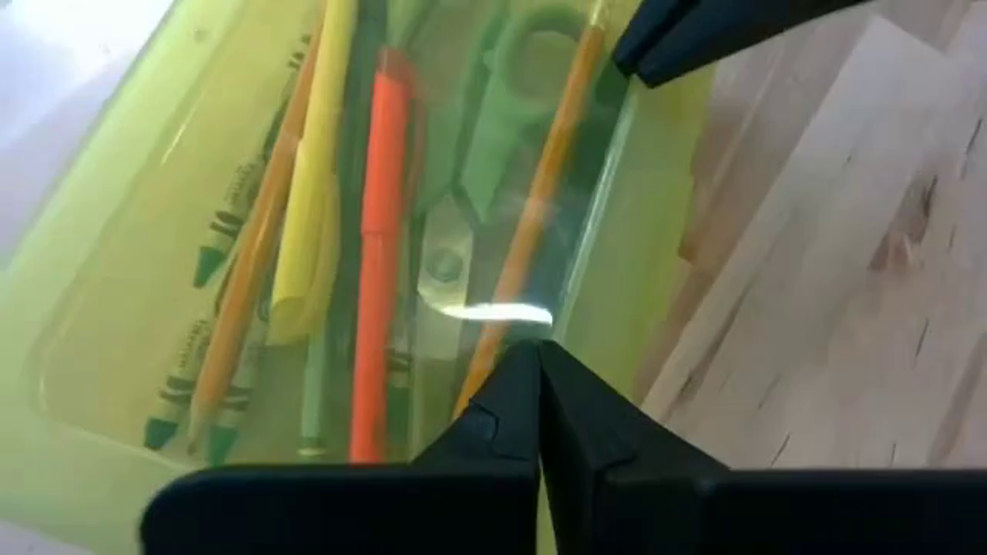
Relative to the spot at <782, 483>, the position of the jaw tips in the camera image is higher.
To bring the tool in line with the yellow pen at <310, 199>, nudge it left.
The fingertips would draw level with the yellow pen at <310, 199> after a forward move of 5.0 centimetres.
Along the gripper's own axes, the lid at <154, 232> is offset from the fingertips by 11.3 centimetres to the left, 1.8 centimetres up and 4.8 centimetres forward.
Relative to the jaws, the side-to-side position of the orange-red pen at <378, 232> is 4.6 centimetres to the left.
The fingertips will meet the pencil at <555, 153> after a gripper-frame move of 0.8 centimetres to the right, 3.9 centimetres up and 6.6 centimetres forward.
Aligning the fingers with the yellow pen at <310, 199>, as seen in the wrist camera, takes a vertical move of 2.8 centimetres up.
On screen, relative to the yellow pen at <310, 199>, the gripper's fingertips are lower.
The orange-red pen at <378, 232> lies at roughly 15.0 centimetres from the camera.
